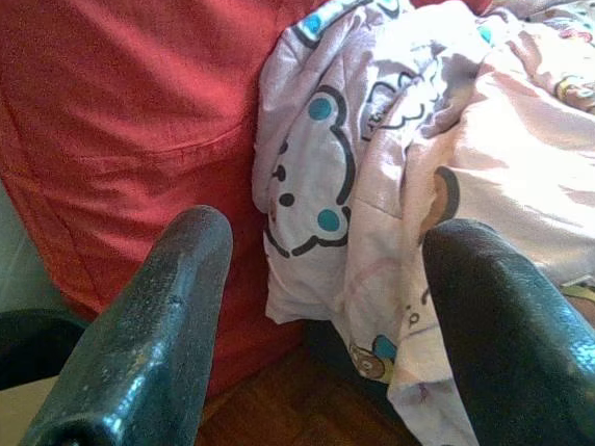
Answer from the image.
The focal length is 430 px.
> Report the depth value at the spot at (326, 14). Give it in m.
about 0.498 m
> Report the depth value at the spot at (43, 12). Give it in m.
about 0.289 m
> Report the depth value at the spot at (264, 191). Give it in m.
about 0.565 m
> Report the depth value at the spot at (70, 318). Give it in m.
about 0.517 m
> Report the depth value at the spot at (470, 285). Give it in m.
about 0.082 m
